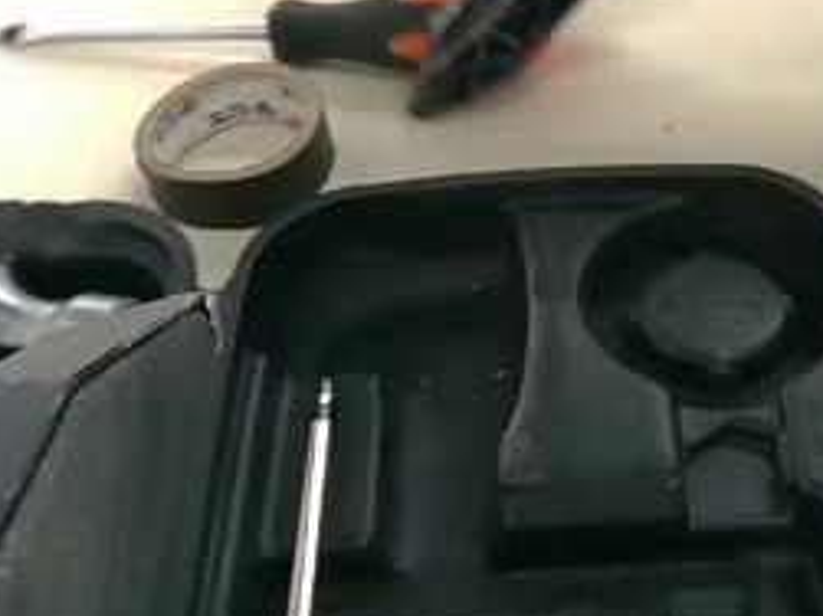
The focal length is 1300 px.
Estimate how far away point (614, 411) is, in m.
0.258
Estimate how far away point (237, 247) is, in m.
0.338
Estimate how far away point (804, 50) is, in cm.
37.4
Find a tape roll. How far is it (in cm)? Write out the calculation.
Position in the image: (231, 142)
Opposite edges: (148, 191), (321, 104)
Apparent size = sqrt((321 - 148)**2 + (191 - 104)**2) = 194 px
True size ~ 5.2 cm
Depth = focal length * true size / apparent size = 1300 * 5.2 / 194 = 34.8 cm
